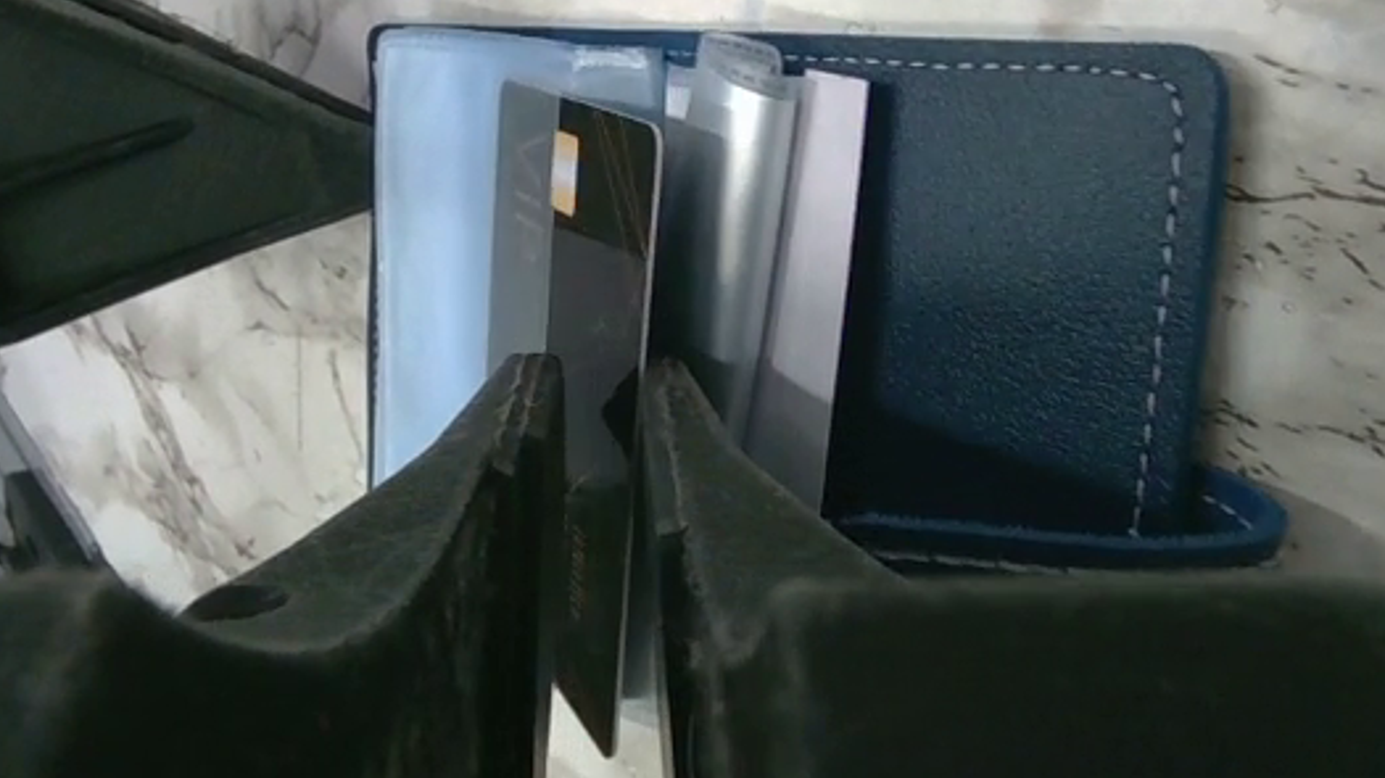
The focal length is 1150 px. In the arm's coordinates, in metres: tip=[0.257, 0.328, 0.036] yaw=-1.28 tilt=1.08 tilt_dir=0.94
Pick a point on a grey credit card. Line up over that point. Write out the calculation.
Grey credit card: at (576, 162)
Going straight down, the gripper lands at: (628, 376)
Gap right in the picture ≈ -0.010 m
Gap up in the picture ≈ 0.028 m
Picture right, in the arm's axes = (cos(yaw), sin(yaw)) = (cos(-1.28), sin(-1.28)) = (0.287, -0.958)
Picture up, in the arm's axes = (-sin(yaw), cos(yaw)) = (0.958, 0.287)
Move = gap right × picture right + gap up × picture up = -0.010 × (0.287, -0.958) + 0.028 × (0.958, 0.287) = (0.024, 0.018) m
Target = tip + move = (0.257, 0.328) + (0.024, 0.018) = (0.281, 0.346) m
Distance to move = √(0.024² + 0.018²) = 0.030 m
Lined up before the move (within 0.02 m)? 0.030 ≥ 0.02, so no
